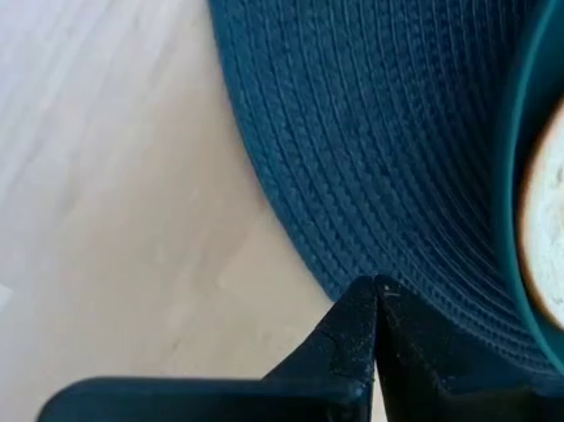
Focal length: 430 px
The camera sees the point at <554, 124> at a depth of 0.13 m.
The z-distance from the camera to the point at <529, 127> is 0.13 m.
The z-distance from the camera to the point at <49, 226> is 0.13 m.
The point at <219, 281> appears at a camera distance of 0.14 m.
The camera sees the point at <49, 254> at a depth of 0.13 m.
